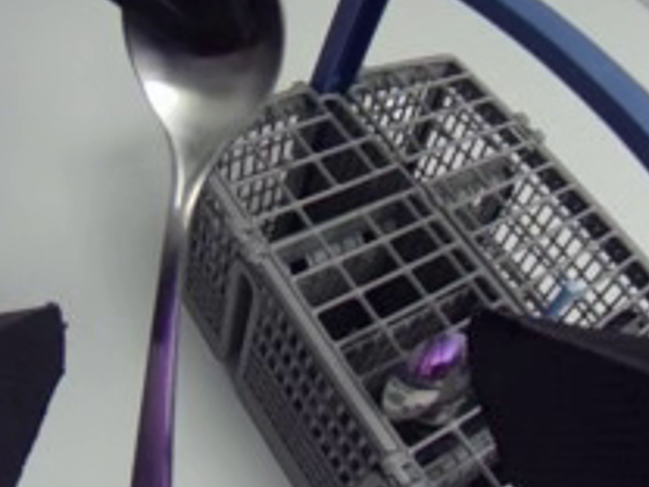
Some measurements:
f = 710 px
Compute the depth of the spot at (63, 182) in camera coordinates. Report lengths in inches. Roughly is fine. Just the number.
16
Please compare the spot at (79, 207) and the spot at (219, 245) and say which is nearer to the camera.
spot at (219, 245)
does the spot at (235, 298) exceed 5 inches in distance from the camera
Yes.
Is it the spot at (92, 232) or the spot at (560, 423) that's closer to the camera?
spot at (560, 423)
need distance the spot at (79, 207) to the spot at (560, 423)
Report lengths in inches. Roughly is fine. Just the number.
14
